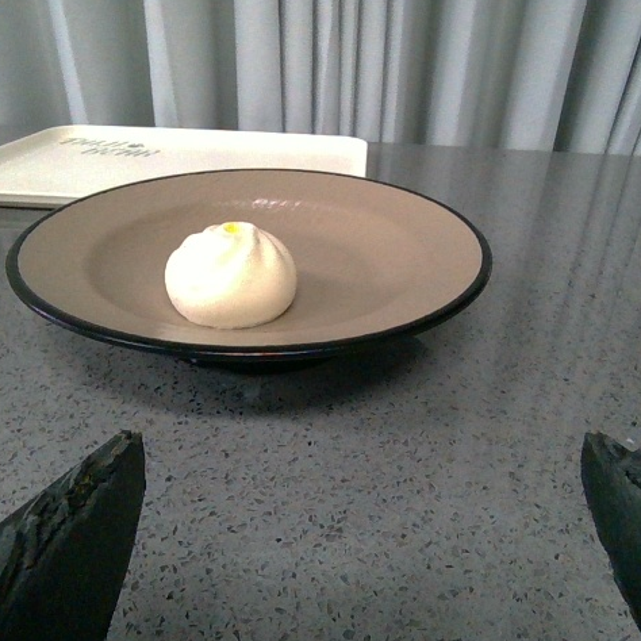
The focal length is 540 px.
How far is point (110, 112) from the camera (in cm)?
71.8
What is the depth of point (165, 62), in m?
0.653
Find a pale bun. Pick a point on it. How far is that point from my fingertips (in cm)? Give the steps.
Where the fingertips would meet: pixel (350, 448), depth ≈ 10.0 cm
Pale bun: pixel (229, 273), depth ≈ 21.8 cm
Forward = object depth - fingertip depth = 21.8 - 10.0 = 11.8 cm
Right of the fingertips ≈ -4.0 cm
Down from the fingertips ≈ -4.4 cm
Distance = sqrt(forward^2 + right^2 + down^2) = sqrt(11.8^2 + (-4.0)^2 + (-4.4)^2) = 13.2 cm
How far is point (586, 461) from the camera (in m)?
0.100
